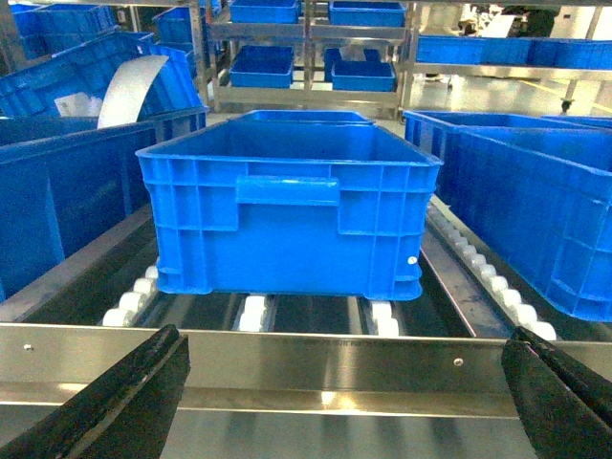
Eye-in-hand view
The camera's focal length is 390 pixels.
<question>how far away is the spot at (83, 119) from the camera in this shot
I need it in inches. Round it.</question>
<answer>Roughly 30 inches from the viewpoint.</answer>
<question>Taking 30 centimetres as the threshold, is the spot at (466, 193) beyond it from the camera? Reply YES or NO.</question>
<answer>YES.</answer>
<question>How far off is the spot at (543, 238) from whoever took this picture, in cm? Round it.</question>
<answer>Estimated at 46 centimetres.</answer>
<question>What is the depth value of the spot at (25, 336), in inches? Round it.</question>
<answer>About 14 inches from the camera.</answer>
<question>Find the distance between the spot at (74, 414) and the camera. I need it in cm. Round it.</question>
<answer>Somewhere near 7 centimetres.</answer>
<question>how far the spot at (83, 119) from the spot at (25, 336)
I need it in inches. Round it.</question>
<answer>22 inches</answer>
